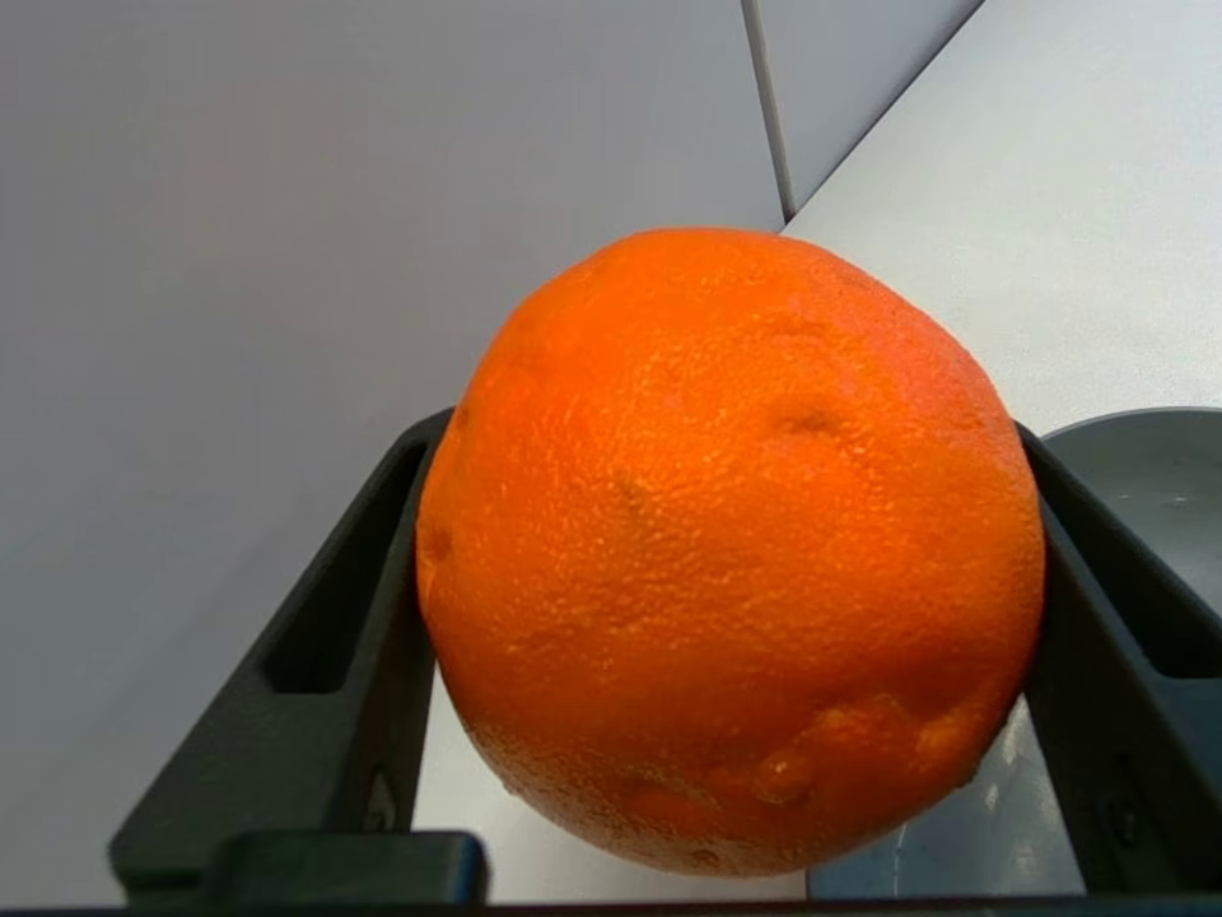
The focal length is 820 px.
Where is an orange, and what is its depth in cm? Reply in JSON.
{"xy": [731, 555], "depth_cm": 6.7}
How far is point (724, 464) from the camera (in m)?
0.068
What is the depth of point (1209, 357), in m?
0.191
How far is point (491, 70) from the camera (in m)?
0.164
